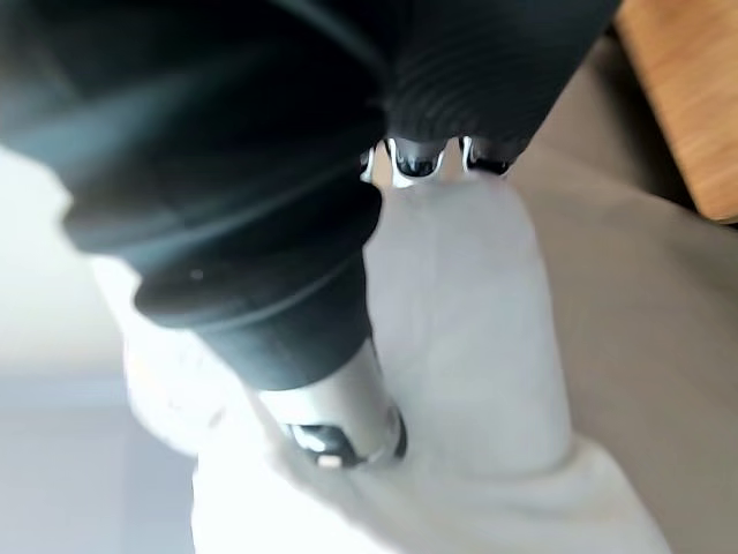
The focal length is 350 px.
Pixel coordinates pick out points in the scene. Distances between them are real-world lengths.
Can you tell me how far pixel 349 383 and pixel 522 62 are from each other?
0.075 metres

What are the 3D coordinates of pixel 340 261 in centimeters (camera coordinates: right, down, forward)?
(-0.4, -0.5, 6.5)

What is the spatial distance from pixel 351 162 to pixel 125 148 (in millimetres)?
33

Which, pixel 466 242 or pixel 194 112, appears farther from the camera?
pixel 466 242

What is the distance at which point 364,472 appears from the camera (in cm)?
10.6

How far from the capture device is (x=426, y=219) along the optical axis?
0.126 metres

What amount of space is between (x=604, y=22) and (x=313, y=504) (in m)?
0.129

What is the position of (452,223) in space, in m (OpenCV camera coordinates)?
(0.034, -0.024, 0.127)

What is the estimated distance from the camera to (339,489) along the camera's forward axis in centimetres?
10.1

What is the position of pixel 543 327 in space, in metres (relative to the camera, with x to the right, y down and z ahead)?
(0.069, 0.014, 0.130)

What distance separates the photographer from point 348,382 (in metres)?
0.081

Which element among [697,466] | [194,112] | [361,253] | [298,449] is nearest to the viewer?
[194,112]

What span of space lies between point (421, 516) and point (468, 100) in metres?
0.117

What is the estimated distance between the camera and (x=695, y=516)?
0.195 m

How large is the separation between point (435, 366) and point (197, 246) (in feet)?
0.299

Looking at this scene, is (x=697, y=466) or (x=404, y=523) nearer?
(x=404, y=523)

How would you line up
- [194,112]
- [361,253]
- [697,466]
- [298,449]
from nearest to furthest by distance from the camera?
[194,112] → [361,253] → [298,449] → [697,466]

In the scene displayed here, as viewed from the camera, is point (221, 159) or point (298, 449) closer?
point (221, 159)

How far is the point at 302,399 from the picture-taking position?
0.081 metres

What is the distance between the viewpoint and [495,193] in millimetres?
129

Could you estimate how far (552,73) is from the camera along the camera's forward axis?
72mm

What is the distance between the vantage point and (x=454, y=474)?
4.75 inches
